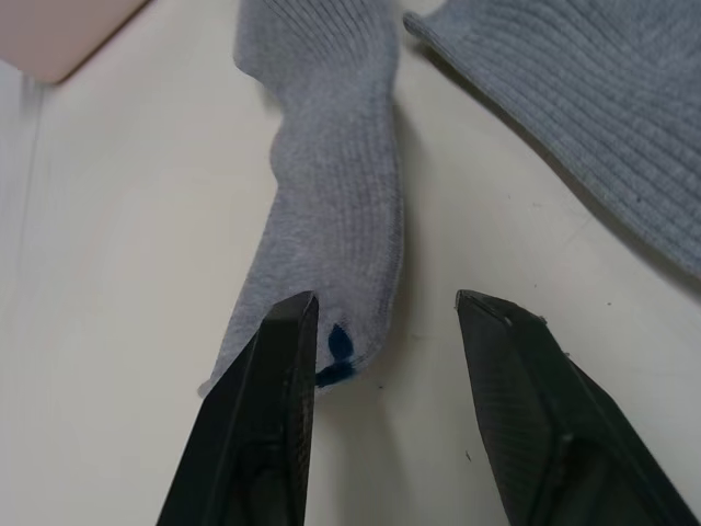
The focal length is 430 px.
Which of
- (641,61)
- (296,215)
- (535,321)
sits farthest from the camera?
(296,215)

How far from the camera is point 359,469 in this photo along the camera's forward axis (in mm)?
112

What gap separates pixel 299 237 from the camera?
0.443 feet

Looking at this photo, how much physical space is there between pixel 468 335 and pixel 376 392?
0.034 metres

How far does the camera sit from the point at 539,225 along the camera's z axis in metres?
0.113

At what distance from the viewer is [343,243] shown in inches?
4.79

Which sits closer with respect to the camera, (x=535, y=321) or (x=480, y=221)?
(x=535, y=321)

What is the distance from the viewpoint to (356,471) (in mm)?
112

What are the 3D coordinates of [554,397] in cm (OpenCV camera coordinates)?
(2.9, 2.0, 6.2)

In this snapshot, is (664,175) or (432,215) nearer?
(664,175)

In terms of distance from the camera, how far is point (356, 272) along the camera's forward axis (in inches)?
4.58

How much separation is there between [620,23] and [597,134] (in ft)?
0.105

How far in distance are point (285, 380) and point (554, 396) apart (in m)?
0.039

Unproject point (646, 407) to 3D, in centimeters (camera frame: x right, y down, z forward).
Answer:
(6.2, 3.1, 8.9)

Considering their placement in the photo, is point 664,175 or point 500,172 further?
point 500,172

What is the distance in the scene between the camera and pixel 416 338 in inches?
4.54

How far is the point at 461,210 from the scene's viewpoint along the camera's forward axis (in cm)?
12.4

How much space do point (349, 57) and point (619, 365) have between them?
0.399ft

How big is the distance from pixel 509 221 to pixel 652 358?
0.151 ft

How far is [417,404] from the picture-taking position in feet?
0.361

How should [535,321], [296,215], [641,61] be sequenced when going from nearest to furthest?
[535,321]
[641,61]
[296,215]

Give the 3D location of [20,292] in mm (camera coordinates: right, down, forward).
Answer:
(-206, 19, 266)

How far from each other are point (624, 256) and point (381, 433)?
73 mm
